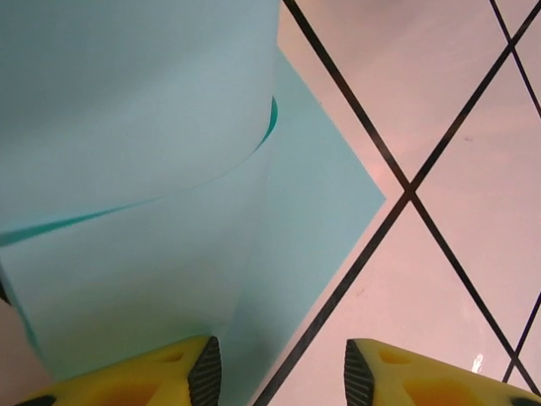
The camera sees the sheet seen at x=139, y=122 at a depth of eighty-four millimetres.
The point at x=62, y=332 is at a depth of eighty millimetres.
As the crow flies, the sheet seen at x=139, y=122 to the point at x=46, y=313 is forty-four millimetres.
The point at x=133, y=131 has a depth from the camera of eighty-four millimetres.
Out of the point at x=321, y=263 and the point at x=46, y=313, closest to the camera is the point at x=46, y=313.
